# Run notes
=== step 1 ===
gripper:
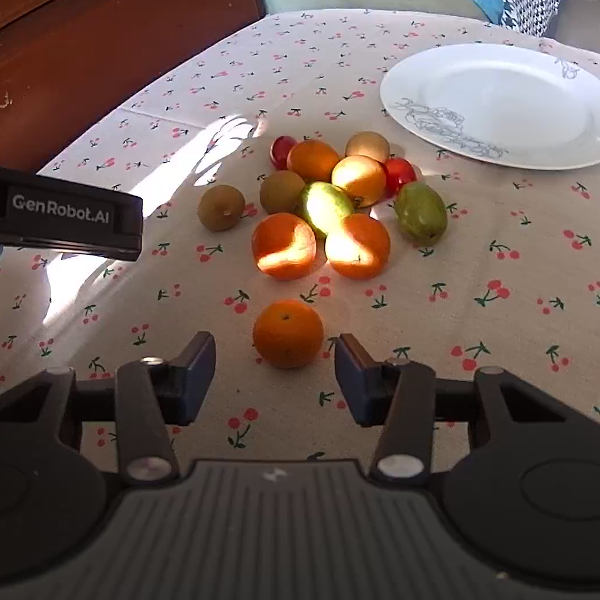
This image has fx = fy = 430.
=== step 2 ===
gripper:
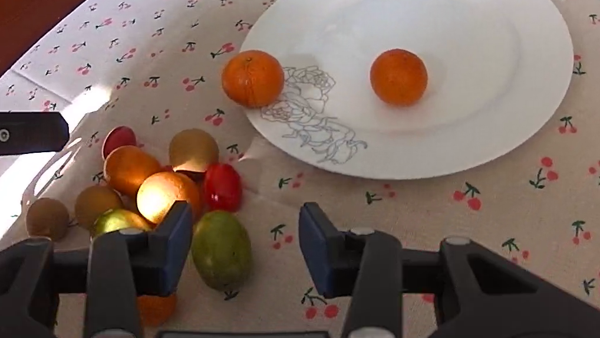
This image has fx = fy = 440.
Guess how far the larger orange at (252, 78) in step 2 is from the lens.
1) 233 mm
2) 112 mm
1)

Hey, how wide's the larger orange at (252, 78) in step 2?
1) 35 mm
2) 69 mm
1)

